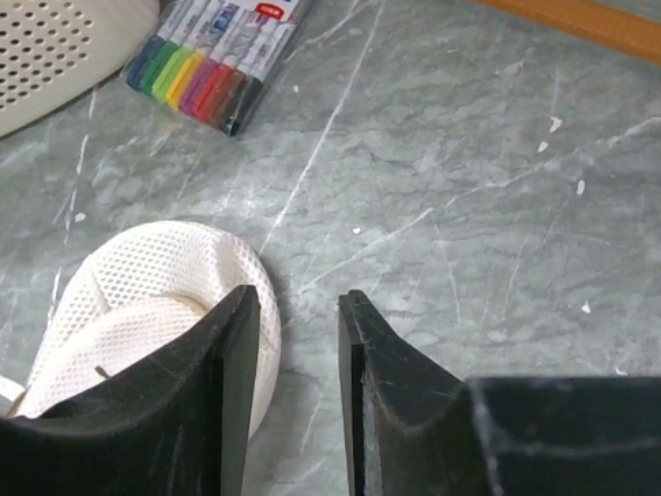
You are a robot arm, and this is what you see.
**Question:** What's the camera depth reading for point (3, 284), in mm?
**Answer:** 421 mm.

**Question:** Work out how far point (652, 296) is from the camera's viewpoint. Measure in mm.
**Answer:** 310 mm.

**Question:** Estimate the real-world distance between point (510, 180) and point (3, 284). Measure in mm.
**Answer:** 355 mm.

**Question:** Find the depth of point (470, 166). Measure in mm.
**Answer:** 350 mm.

